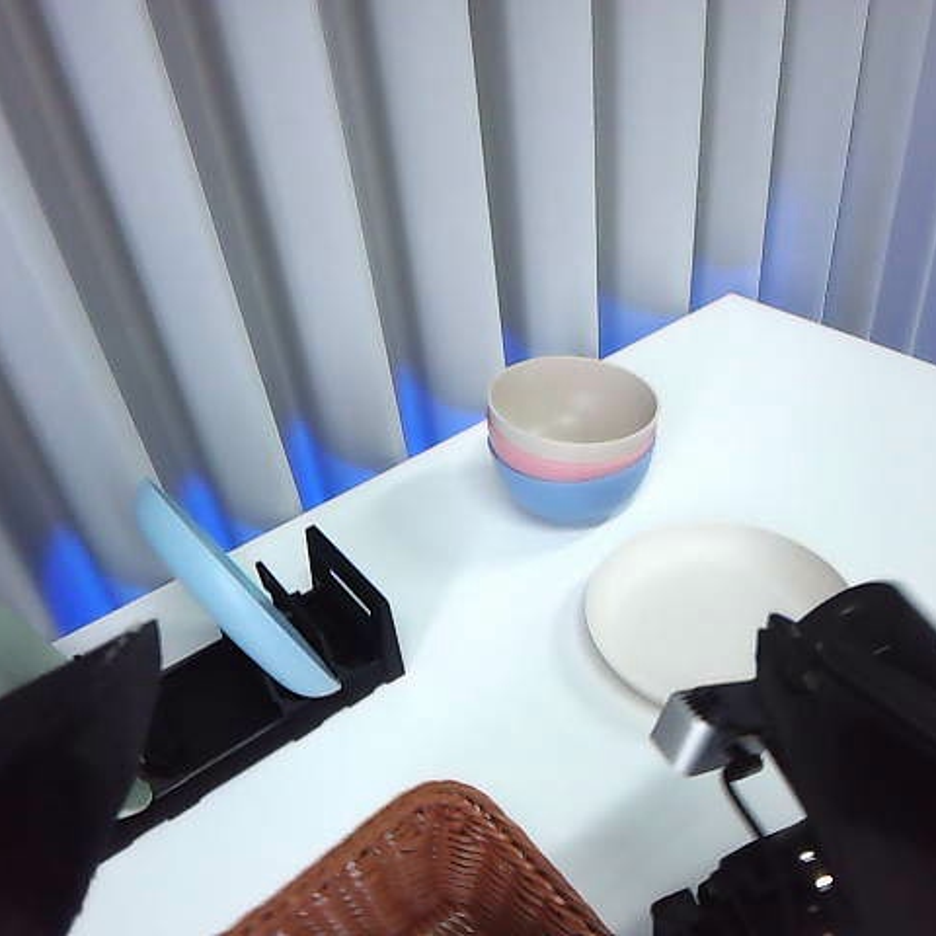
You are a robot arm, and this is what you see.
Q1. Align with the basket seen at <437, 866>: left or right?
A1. Left, as far as I can tell.

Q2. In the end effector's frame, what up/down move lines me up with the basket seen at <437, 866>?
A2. You'd move 298 mm down.

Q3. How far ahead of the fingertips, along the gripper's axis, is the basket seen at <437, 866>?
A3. It's 260 mm.

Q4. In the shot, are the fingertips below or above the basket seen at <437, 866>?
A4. The fingertips appear above the basket seen at <437, 866> in the shot.

